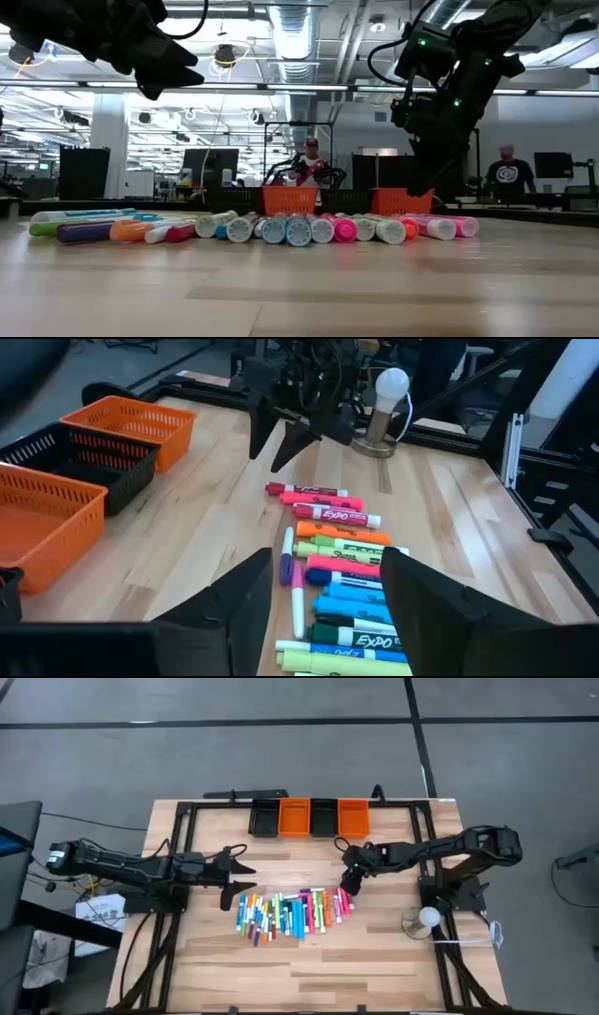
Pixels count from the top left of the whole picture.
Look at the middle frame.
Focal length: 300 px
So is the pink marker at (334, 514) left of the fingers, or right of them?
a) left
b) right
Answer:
b
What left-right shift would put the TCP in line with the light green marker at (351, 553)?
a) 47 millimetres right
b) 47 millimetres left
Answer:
a
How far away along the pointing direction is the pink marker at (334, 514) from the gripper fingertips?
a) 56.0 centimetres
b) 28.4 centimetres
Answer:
b
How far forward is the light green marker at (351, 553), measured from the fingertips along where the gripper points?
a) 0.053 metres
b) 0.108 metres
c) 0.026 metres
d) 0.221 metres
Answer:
d
